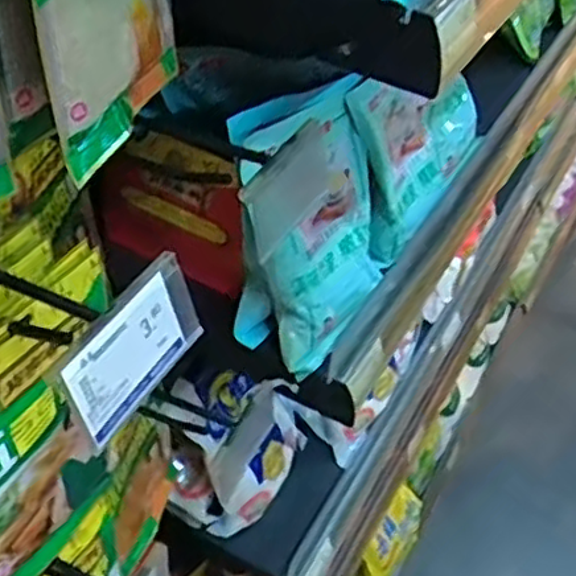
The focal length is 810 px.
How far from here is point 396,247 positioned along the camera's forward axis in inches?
26.71

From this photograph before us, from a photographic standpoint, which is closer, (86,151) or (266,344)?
(86,151)

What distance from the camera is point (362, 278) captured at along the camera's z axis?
2.053 feet

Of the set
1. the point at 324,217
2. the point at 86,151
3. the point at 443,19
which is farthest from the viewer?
the point at 324,217

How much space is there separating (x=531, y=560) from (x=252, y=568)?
3.885 ft

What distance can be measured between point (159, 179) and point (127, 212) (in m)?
0.046

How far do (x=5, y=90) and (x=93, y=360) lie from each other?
0.143 meters

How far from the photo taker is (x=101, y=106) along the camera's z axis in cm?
38.2

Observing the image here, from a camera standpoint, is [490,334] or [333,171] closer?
[333,171]

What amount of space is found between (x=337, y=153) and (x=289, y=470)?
1.218ft

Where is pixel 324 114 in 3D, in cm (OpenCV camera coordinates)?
(2.5, -11.9, 56.5)

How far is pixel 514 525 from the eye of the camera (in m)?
1.791

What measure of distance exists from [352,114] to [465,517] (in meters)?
1.380

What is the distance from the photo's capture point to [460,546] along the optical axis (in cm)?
177.8

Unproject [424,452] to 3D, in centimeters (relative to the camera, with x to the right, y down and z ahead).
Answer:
(25.3, 30.5, 150.6)

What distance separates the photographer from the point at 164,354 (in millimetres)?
346

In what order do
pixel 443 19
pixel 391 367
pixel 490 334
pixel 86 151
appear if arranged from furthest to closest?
pixel 490 334
pixel 391 367
pixel 443 19
pixel 86 151

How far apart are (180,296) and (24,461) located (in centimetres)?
12.6

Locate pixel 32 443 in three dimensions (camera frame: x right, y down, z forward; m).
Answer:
(-0.126, 0.076, 0.396)

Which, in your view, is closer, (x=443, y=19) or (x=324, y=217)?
(x=443, y=19)

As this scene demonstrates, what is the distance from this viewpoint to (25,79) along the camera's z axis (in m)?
0.370

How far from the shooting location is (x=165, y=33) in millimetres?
444

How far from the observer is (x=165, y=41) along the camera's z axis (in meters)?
0.448
